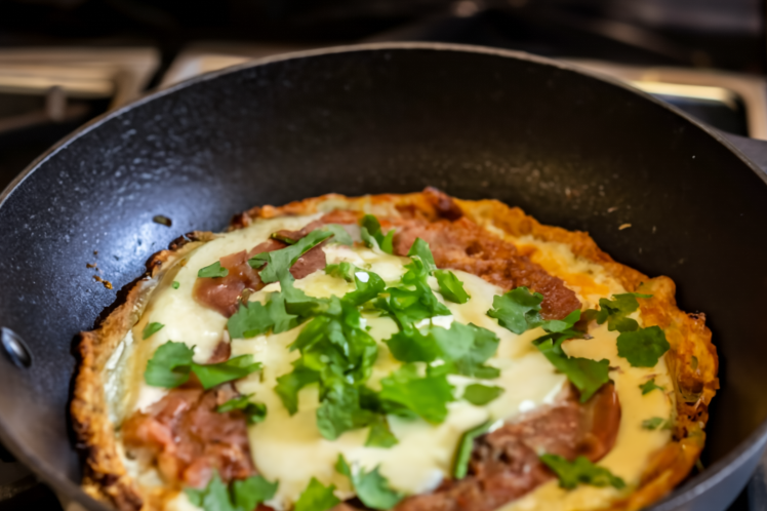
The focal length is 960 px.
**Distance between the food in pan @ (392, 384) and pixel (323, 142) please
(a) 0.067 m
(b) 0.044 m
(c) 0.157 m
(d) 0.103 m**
c

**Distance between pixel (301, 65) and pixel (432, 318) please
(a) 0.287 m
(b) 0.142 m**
b

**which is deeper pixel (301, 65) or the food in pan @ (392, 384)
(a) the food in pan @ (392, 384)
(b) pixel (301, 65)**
b

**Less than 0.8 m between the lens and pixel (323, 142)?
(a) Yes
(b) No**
a

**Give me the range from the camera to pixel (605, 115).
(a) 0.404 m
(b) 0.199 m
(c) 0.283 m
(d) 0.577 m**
a

